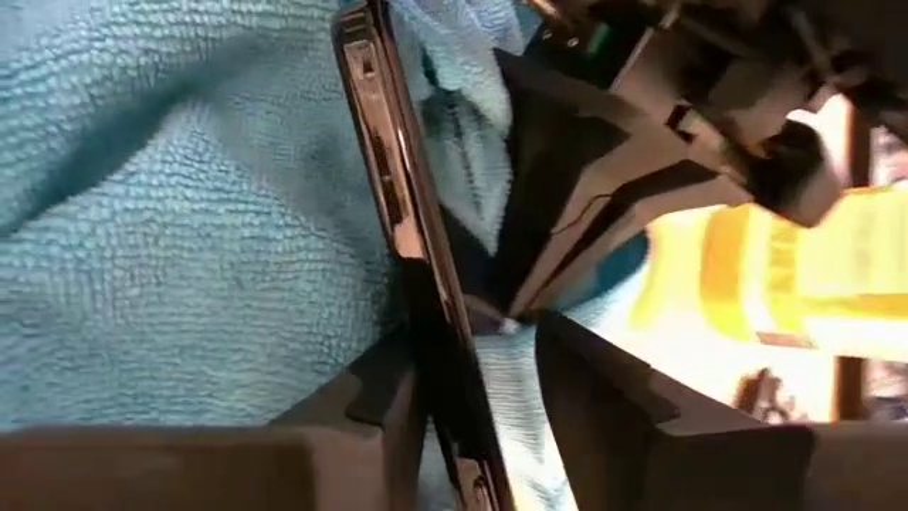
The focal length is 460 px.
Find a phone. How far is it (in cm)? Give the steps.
Pixel: (386, 122)
Opposite edges: (398, 265), (450, 251)
Apparent span = sqrt((450 - 398)**2 + (265 - 251)**2) = 54 px
Actual span ~ 1.0 cm
Distance = focal length * actual span / apparent span = 460 * 1.0 / 54 = 8.5 cm
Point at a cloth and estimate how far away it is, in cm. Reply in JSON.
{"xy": [196, 295], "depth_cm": 10.2}
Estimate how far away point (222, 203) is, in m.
0.105
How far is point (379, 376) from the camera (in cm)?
7.1
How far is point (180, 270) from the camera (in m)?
0.099
